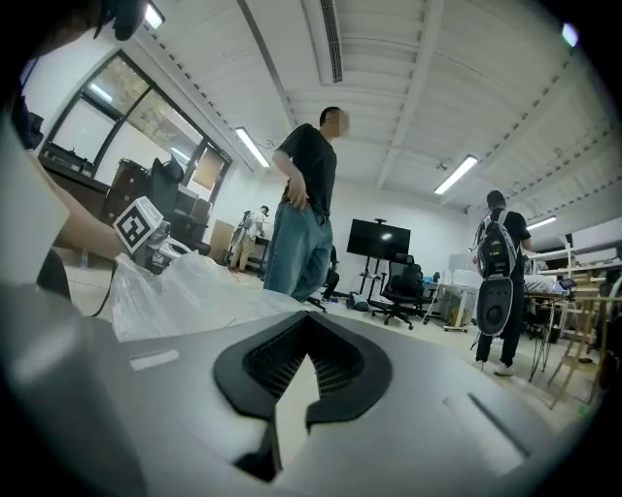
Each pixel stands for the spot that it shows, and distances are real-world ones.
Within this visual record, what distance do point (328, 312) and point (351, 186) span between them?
287.4 centimetres

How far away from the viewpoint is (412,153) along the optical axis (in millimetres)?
2077

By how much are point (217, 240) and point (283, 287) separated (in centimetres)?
315.1

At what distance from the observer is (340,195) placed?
3.40 metres

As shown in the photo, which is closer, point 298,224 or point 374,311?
point 298,224

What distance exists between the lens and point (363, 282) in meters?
2.77

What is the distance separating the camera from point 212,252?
9.892 feet

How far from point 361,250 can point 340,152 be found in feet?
6.70

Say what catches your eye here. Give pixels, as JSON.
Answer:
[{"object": "bag", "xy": [186, 292]}]

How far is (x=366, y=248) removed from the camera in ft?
8.92

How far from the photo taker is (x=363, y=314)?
6.921 feet

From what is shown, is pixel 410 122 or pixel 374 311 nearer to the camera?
pixel 410 122

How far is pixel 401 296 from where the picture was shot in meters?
1.82

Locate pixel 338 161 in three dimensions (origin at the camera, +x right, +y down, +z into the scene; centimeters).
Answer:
(62.9, -183.7, 298.8)

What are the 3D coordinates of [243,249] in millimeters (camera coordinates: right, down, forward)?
(-1405, 124, 2926)

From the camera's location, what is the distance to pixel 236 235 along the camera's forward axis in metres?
2.85

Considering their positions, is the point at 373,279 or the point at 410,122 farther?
the point at 373,279

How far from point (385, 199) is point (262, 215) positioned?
2.84 metres
